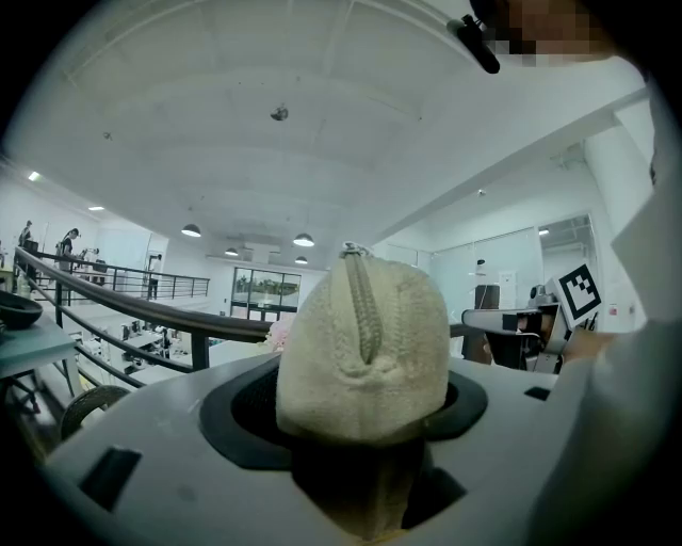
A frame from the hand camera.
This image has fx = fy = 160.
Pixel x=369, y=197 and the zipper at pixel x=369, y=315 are 3.3 metres apart.
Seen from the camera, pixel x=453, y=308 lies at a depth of 3.0 metres.
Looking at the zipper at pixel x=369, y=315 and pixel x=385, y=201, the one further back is pixel x=385, y=201.
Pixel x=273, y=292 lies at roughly 5.9 metres from the camera.
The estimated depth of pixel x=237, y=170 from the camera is 2.6 metres.
